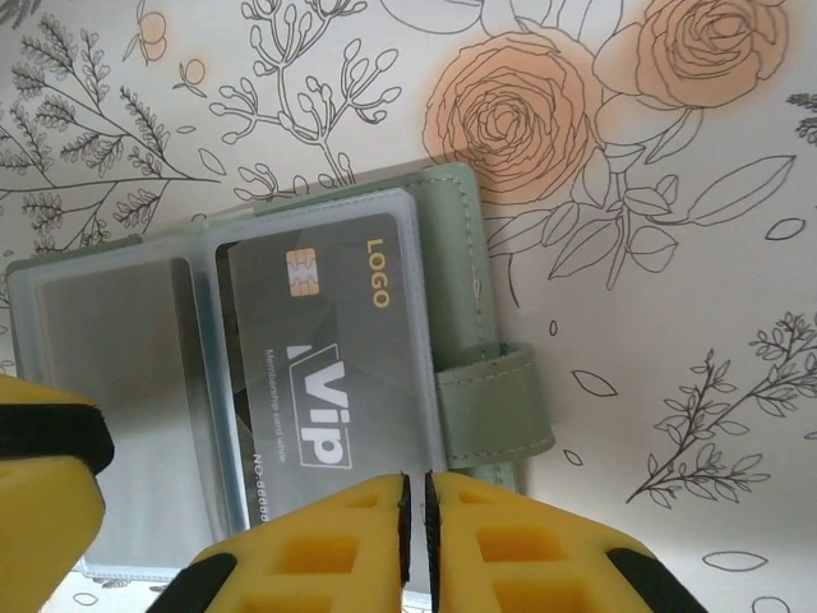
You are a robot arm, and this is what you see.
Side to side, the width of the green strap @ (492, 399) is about 0.023 metres.
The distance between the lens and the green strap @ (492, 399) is 0.106 metres.
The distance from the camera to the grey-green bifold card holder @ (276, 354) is 0.123 metres.
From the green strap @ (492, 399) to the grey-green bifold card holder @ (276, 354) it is 0.054 metres.
